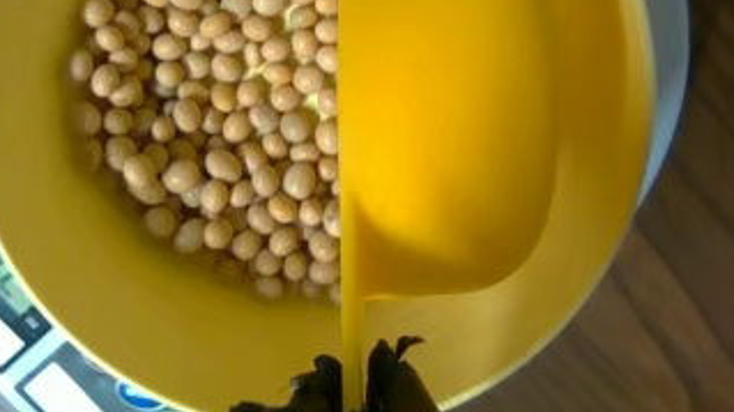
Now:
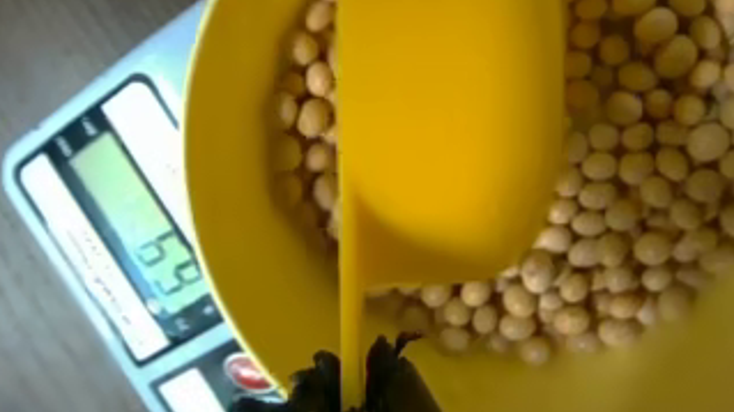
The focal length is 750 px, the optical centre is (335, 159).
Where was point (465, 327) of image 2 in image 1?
[277, 276]
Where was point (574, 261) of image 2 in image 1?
hidden
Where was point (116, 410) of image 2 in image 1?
out of view
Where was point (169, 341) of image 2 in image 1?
[23, 342]
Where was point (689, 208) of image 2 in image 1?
hidden
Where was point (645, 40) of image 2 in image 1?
out of view
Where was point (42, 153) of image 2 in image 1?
out of view
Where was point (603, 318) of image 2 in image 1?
hidden
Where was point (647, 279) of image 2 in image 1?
hidden
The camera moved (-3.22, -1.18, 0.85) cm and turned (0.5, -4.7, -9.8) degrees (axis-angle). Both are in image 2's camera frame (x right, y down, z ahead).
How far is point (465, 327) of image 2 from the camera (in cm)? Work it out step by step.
In image 1: (277, 276)
Lens distortion: small
Without the rotation = (277, 276) rotated by (-0.5, 4.7, 9.8) degrees = (319, 276)
Disparity in x = 319 - 465 = -146 px
Pixels from centre = 319 - 335 = -16 px
Depth = (focal length · move right - pixels from centre · move ahead) / disparity = (750 · (-3.22) - (-16) · 0.85) / (-146) = (-2415 - (-13.6)) / (-146) = -2401.4 / (-146) = 16.4 cm
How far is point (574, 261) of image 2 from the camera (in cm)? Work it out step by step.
In image 1: hidden, so can't triangulate
Depth by eye ≈ 15.6 cm
